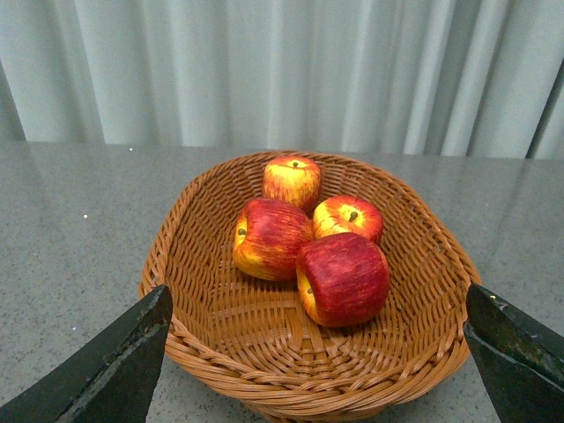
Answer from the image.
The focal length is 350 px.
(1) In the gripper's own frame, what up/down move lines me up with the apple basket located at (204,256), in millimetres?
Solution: 127 millimetres down
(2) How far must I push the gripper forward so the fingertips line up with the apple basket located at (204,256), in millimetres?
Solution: ~189 millimetres
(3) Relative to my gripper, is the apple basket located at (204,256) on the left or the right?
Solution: left
